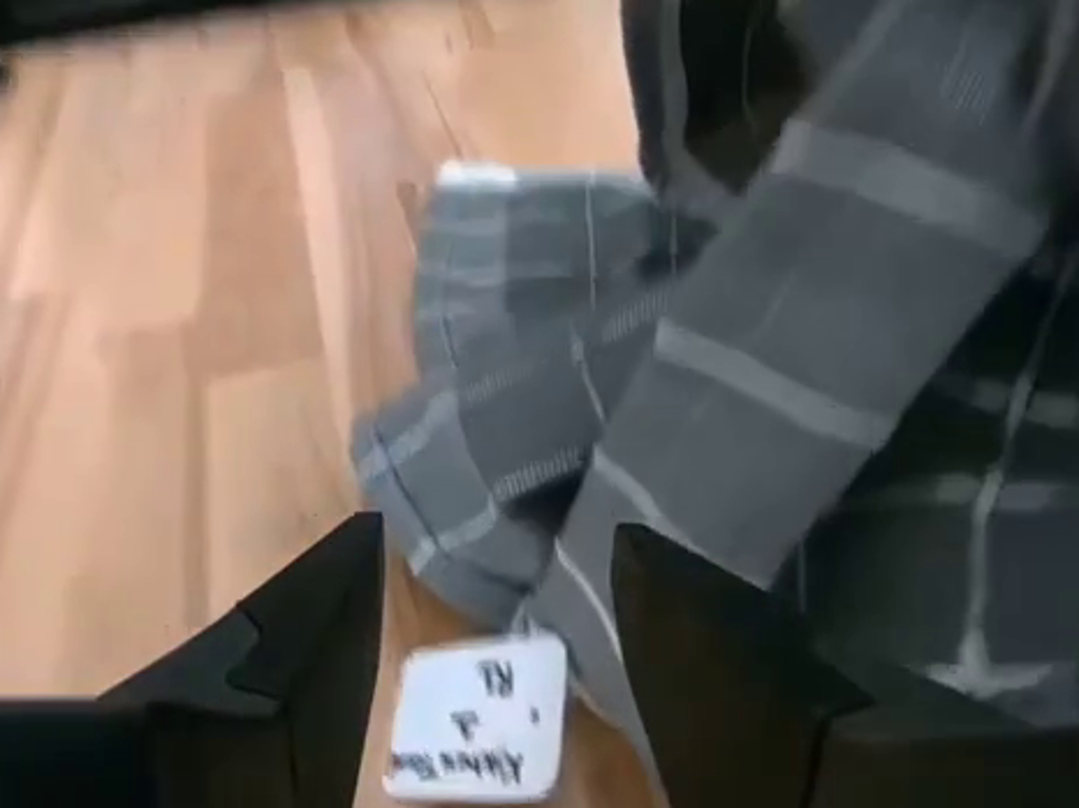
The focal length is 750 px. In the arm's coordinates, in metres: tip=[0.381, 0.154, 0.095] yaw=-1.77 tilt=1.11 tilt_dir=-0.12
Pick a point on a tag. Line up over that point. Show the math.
Tag: at (475, 721)
Spot straight below the gripper: (530, 721)
Gap right in the image ≈ -0.013 m
Gap up in the image ≈ 0.003 m
Image right, in the arm's axes = (cos(yaw), sin(yaw)) = (cos(-1.77), sin(-1.77)) = (-0.198, -0.980)
Image up, in the arm's axes = (-sin(yaw), cos(yaw)) = (0.980, -0.198)
Move = gap right × image right + gap up × image up = -0.013 × (-0.198, -0.980) + 0.003 × (0.980, -0.198) = (0.006, 0.012) m
Target = tip + move = (0.381, 0.154) + (0.006, 0.012) = (0.387, 0.166) m
Distance to move = √(0.006² + 0.012²) = 0.013 m
Lined up already (within 0.02 m)? 0.013 < 0.02, so yes
